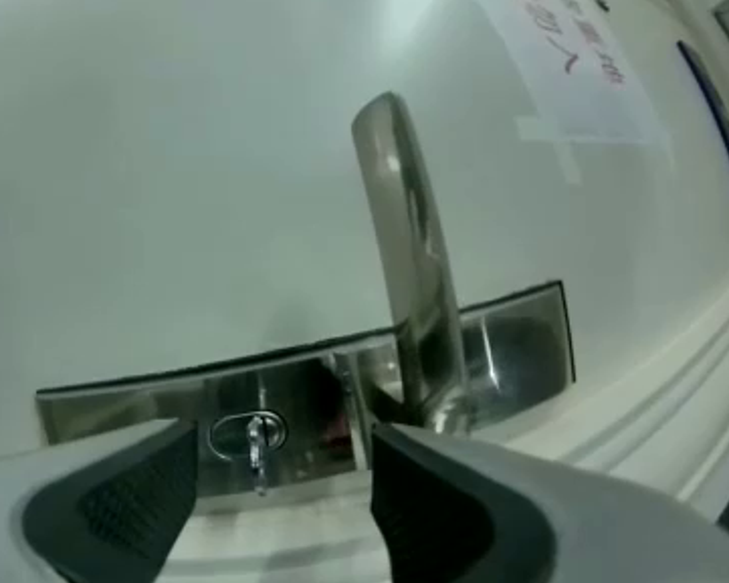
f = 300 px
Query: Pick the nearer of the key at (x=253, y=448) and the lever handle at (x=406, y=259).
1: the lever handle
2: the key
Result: 1
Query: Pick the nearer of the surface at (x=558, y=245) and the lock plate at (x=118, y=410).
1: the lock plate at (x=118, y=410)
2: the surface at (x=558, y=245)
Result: 1
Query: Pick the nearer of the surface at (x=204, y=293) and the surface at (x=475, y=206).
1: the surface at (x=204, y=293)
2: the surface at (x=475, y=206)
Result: 1
